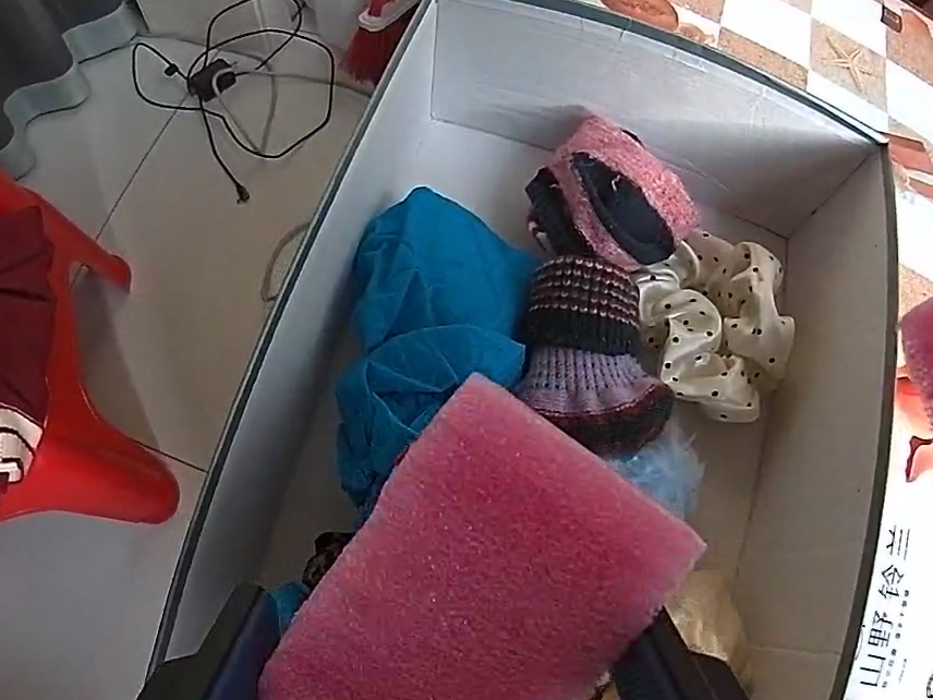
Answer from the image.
Query: In this image, is the knit hat at (x=580, y=301) narrower than 7.3 centimeters? Answer yes or no.
Result: Yes.
Query: I need to know which is nearer the camera, the white box at (x=496, y=70) or the pink foam block at (x=508, y=567).
Result: pink foam block
